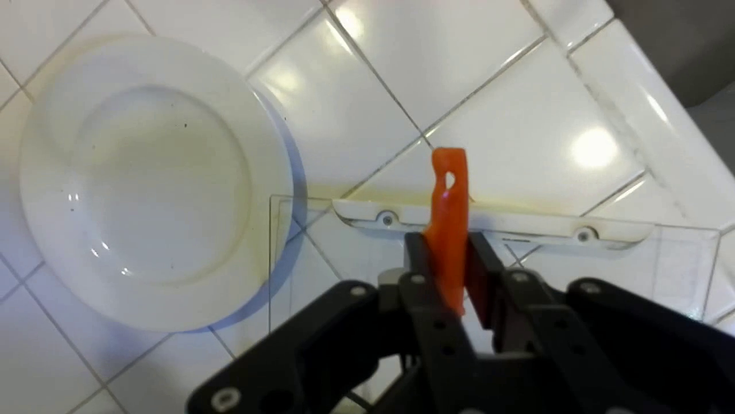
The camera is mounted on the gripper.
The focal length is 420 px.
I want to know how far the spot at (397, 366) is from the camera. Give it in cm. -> 32.3 cm or so.
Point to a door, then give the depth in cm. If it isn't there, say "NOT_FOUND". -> NOT_FOUND
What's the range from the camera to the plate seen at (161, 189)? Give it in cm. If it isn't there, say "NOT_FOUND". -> Close to 31.7 cm.
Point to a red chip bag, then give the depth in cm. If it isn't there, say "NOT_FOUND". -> NOT_FOUND
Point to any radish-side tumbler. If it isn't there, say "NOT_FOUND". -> NOT_FOUND
